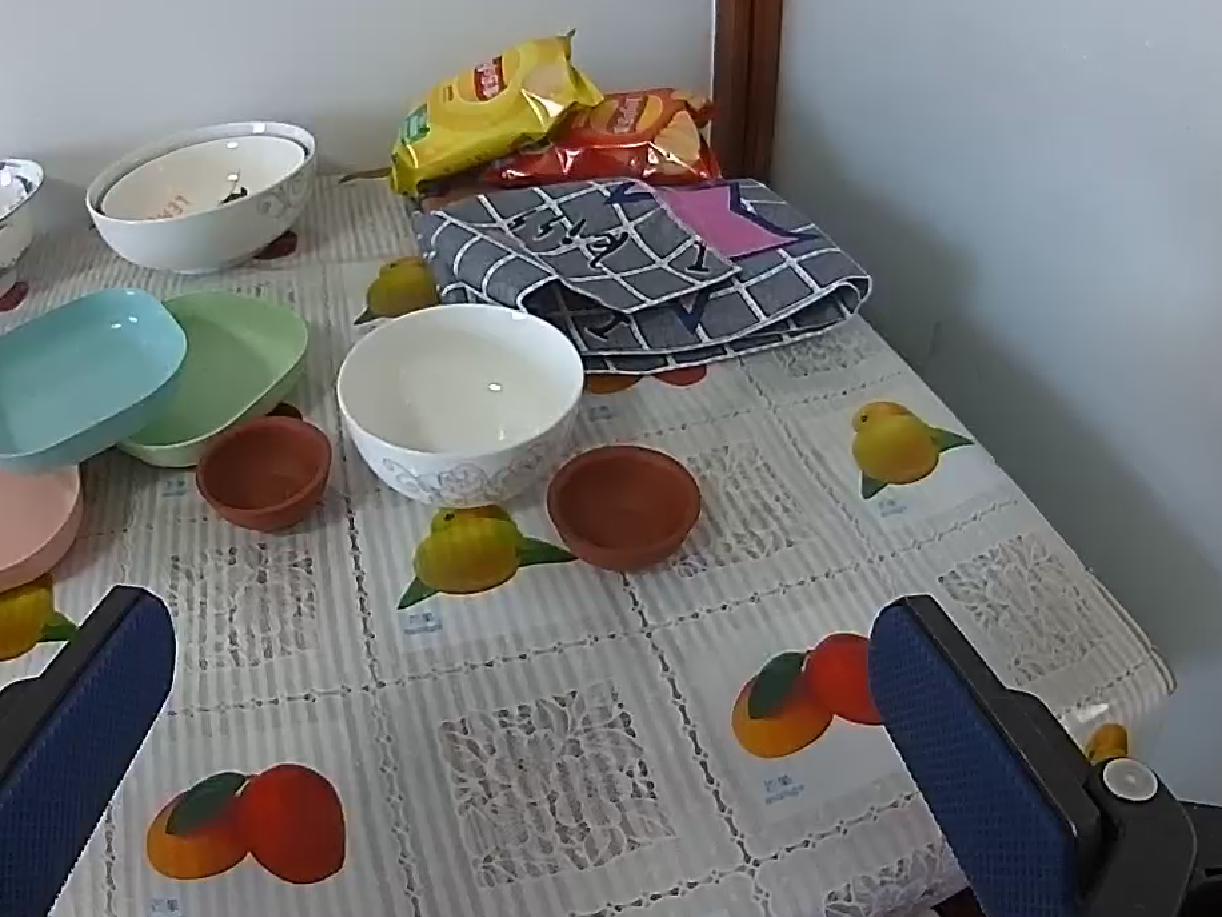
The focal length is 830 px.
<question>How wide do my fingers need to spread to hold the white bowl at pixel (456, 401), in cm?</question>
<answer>Roughly 12 cm.</answer>
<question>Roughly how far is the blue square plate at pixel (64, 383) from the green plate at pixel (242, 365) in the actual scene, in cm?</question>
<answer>It's about 12 cm.</answer>
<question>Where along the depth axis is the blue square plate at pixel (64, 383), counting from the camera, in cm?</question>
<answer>45 cm.</answer>
